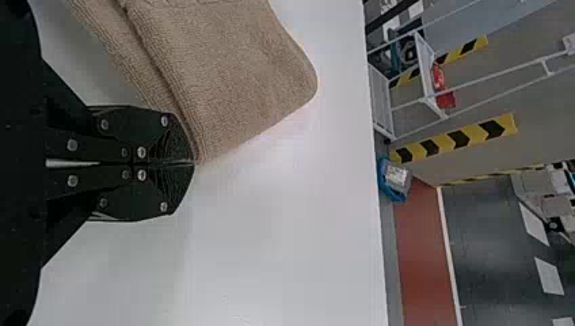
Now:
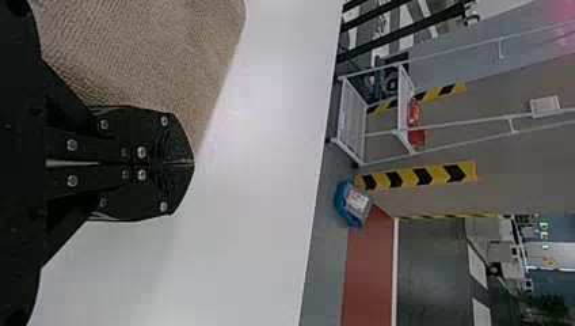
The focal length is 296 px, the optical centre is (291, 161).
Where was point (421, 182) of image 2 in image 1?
[458, 145]
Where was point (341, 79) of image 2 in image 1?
hidden
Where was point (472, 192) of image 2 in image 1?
[514, 145]
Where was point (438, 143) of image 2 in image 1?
[470, 102]
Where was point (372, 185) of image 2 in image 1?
[408, 157]
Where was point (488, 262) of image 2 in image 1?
[546, 218]
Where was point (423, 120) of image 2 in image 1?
[449, 82]
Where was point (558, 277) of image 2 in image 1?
out of view
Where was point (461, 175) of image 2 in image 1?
[500, 130]
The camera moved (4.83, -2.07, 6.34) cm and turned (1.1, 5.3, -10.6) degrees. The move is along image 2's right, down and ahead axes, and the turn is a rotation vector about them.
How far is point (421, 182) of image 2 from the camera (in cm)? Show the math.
Same point in image 1: (458, 145)
Lens distortion: small
Corrected for the turn = (458, 145) rotated by (-1.1, -5.3, 10.6) degrees = (423, 178)
Disparity in y = 178 - 182 = -4 px, too small to triangulate
Depth by eye ~ 195.0 cm
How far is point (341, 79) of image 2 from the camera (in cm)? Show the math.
Same point in image 1: hidden, so can't triangulate
Depth by eye ~ 217.6 cm
